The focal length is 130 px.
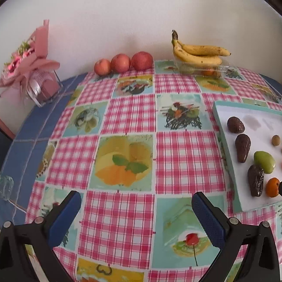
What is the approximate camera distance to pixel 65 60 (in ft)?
1.518

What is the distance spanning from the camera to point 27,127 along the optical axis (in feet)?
1.252

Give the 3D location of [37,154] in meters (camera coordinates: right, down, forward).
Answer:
(-0.289, 0.030, 0.287)

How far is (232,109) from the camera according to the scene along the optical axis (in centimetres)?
25.6

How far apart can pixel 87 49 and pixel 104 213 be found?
0.589 m

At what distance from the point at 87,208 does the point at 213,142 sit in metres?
0.259

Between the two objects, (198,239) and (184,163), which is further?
(184,163)

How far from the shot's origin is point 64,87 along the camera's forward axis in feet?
1.586

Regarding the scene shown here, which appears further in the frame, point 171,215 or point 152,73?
point 152,73

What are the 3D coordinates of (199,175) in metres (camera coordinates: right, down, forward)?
(0.097, 0.055, 0.199)

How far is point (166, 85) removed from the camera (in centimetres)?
34.0

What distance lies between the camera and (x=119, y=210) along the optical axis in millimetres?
185

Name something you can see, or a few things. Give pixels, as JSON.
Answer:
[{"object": "pink bouquet", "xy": [29, 63]}]

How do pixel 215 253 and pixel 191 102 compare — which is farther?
pixel 191 102

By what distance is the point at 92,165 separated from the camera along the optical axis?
24.0cm

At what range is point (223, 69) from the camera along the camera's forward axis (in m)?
0.305

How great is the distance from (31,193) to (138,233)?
0.268 m

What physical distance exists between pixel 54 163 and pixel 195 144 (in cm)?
30.4
